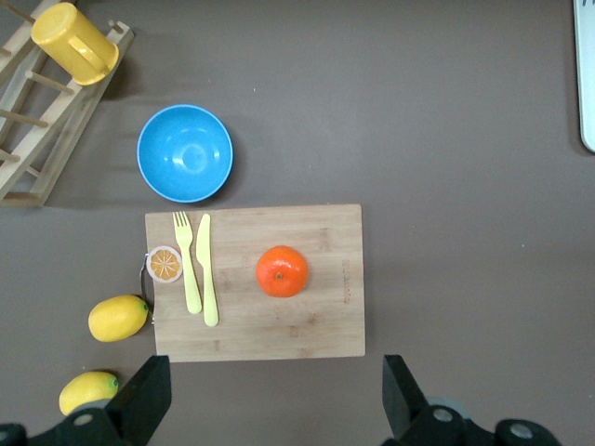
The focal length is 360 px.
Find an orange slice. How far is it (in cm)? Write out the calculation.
Position in the image: (164, 260)
Edges: (164, 245), (164, 282)
Apparent size = 282 - 245 = 37 px
Real size ~ 5.8 cm
Distance from the camera = focal length * real size / apparent size = 360 * 5.8 / 37 = 56.4 cm
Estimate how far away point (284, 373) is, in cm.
57.7
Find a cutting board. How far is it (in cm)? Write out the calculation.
Position in the image: (317, 322)
Edges: (154, 287), (363, 280)
Apparent size = sqrt((363 - 154)**2 + (287 - 280)**2) = 209 px
Real size ~ 32.3 cm
Distance from the camera = focal length * real size / apparent size = 360 * 32.3 / 209 = 55.6 cm
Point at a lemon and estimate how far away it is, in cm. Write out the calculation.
Position in the image: (116, 318)
Edges: (111, 297), (125, 337)
Apparent size = sqrt((125 - 111)**2 + (337 - 297)**2) = 42 px
Real size ~ 6.2 cm
Distance from the camera = focal length * real size / apparent size = 360 * 6.2 / 42 = 53.1 cm
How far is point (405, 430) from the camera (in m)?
0.106
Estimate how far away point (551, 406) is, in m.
0.574
